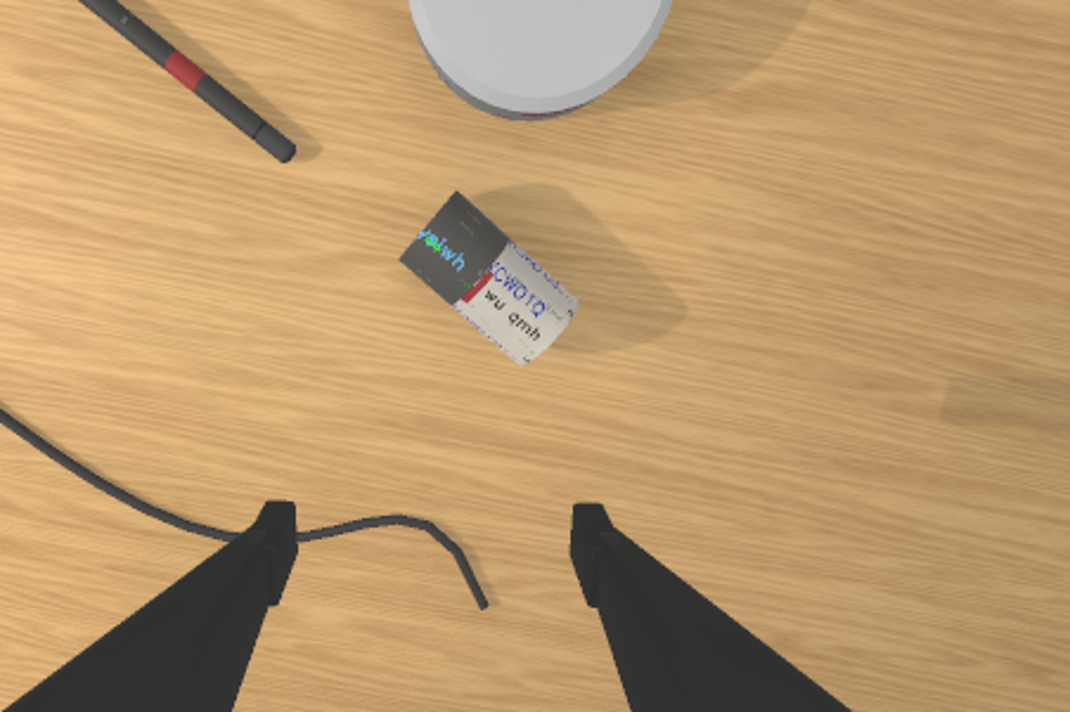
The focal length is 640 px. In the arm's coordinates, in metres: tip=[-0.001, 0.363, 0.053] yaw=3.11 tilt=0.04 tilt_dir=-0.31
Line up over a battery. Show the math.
Battery: at (491, 280)
Going straight down, the gripper lands at: (446, 379)
Offset right in the picture: about 0.017 m
Offset up in the picture: about 0.047 m
Picture right, in the arm's axes = (cos(yaw), sin(yaw)) = (cos(3.11), sin(3.11)) = (-1.000, 0.032)
Picture up, in the arm's axes = (-sin(yaw), cos(yaw)) = (-0.032, -1.000)
Move = offset right * picture right + offset up * picture up = 0.017 * (-1.000, 0.032) + 0.047 * (-0.032, -1.000) = (-0.019, -0.046) m
Target = tip + move = (-0.001, 0.363) + (-0.019, -0.046) = (-0.020, 0.317) m
Distance to move = sqrt((-0.019)^2 + (-0.046)^2) = 0.050 m
Lined up already (within 0.02 m)? 0.050 >= 0.02, so no
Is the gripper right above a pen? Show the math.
Pen: at (129, 24)
Going straight down, the gripper lands at: (446, 379)
Offset right in the picture: about -0.113 m
Offset up in the picture: about 0.130 m
Picture right, in the arm's axes = (cos(yaw), sin(yaw)) = (cos(3.11), sin(3.11)) = (-1.000, 0.032)
Picture up, in the arm's axes = (-sin(yaw), cos(yaw)) = (-0.032, -1.000)
Move = offset right * picture right + offset up * picture up = -0.113 * (-1.000, 0.032) + 0.130 * (-0.032, -1.000) = (0.109, -0.134) m
Target = tip + move = (-0.001, 0.363) + (0.109, -0.134) = (0.108, 0.229) m
Distance to move = sqrt(0.109^2 + (-0.134)^2) = 0.173 m
Lined up (within 0.02 m)? 0.173 >= 0.02, so no
